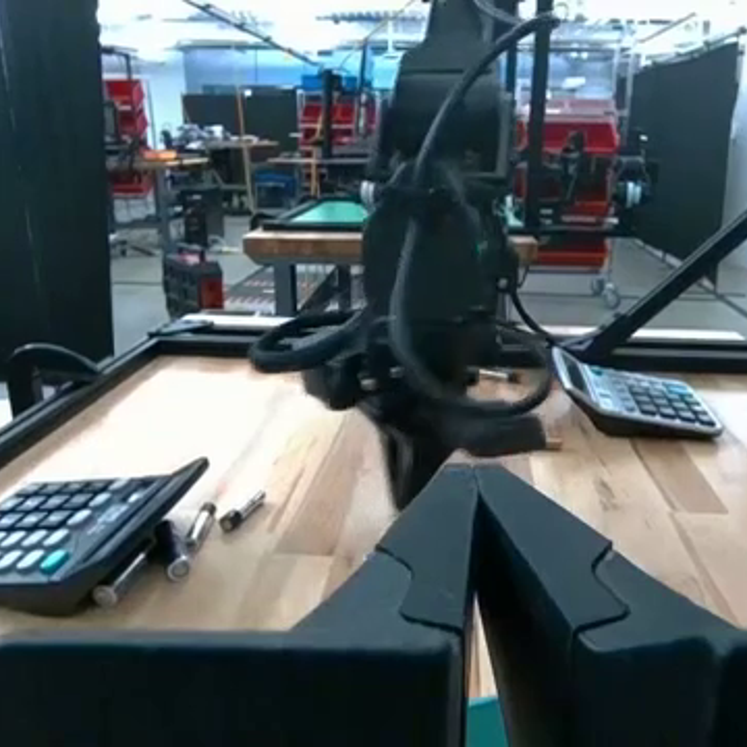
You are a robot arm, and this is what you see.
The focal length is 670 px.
Looking at the image, how far left or right of the fingertips is the dark calculator seen at column 36, row 550, in cm? A rough figure will do. Digits only. Use signs: + is right.
=> -22
How far must the end effector move forward until its tips are level with the dark calculator seen at column 36, row 550, in cm? A rough figure will do. Digits only.
=> 22
